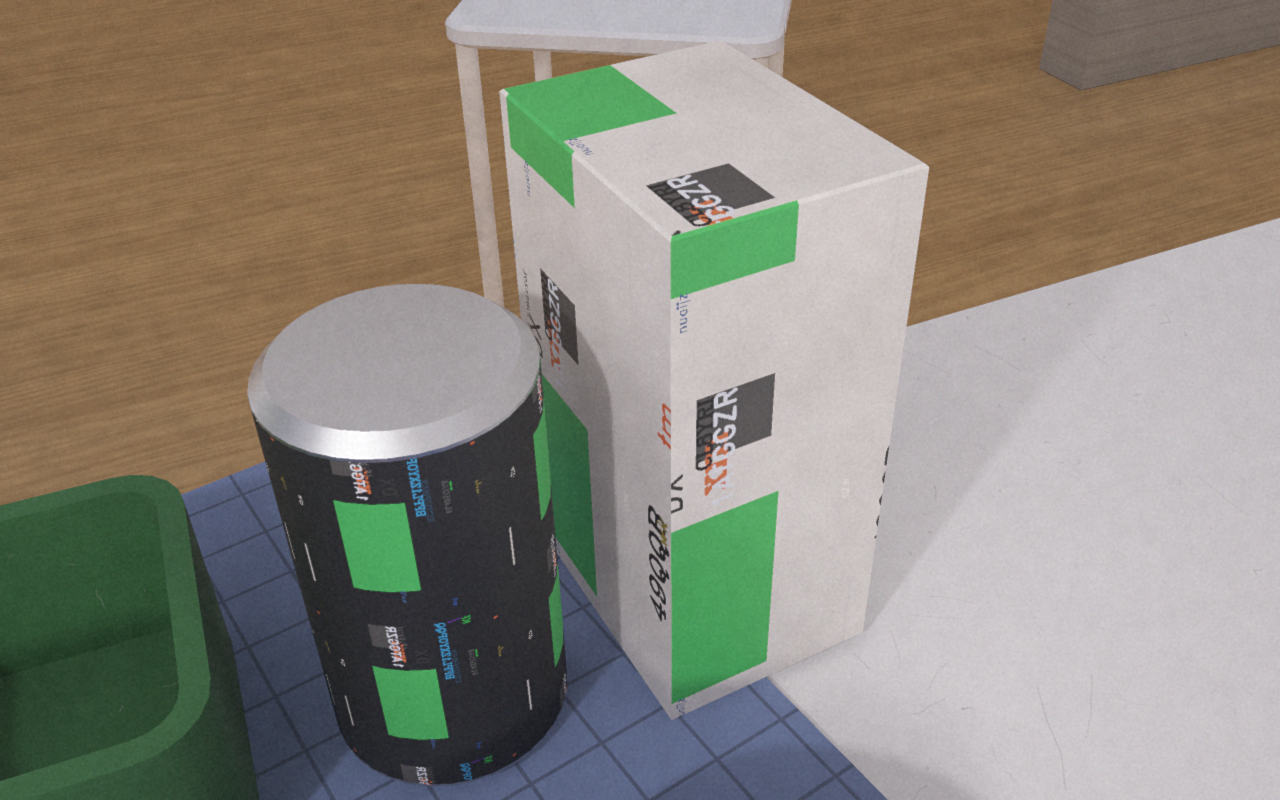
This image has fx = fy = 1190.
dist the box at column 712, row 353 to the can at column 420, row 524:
7 centimeters
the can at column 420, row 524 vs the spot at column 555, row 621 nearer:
the can at column 420, row 524
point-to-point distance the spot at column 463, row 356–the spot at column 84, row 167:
227 centimeters
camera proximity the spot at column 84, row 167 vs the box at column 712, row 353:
the box at column 712, row 353
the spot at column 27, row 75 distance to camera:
261 centimeters
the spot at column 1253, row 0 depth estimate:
250 centimeters
